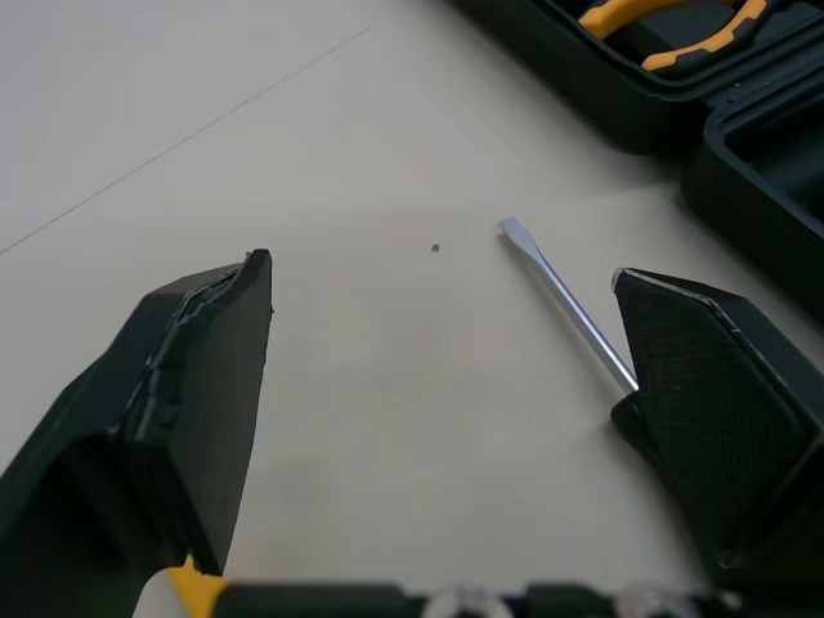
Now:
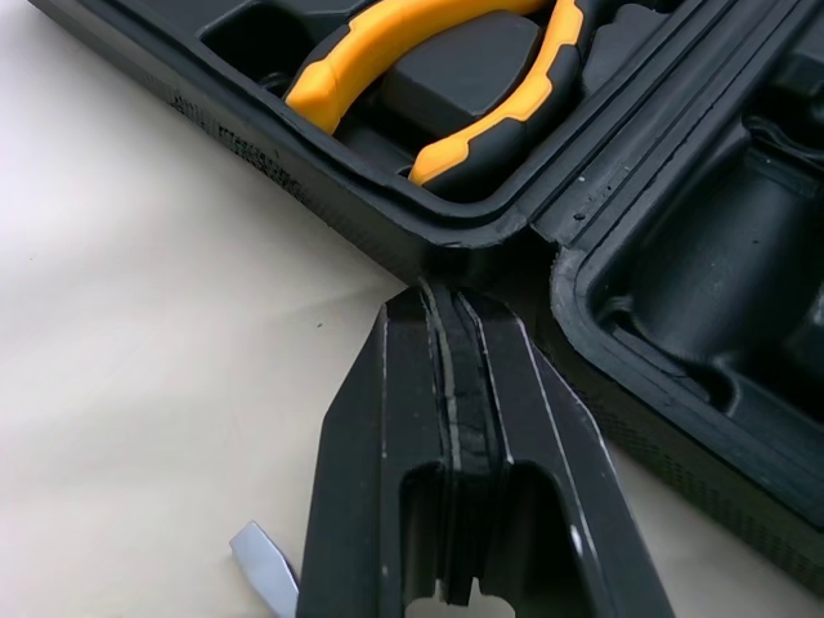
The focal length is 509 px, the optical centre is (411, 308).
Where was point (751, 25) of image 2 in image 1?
out of view
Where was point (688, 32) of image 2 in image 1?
out of view
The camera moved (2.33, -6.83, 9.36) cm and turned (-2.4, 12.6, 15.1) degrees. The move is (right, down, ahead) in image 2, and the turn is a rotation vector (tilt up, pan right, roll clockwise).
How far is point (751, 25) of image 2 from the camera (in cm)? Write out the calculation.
Match in image 1: out of view, so can't triangulate
Depth ≈ 12.7 cm
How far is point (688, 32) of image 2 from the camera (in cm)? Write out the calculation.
Match in image 1: out of view, so can't triangulate
Depth ≈ 12.8 cm
